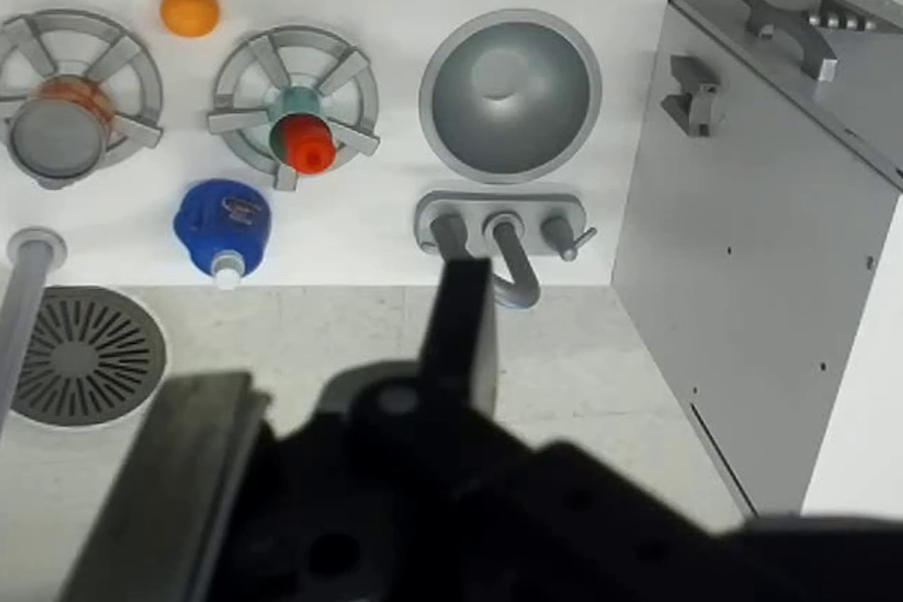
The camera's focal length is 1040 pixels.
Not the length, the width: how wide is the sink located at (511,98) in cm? 16.0
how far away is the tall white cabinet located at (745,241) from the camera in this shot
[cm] 75.3
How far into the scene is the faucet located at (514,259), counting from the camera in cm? 88.8
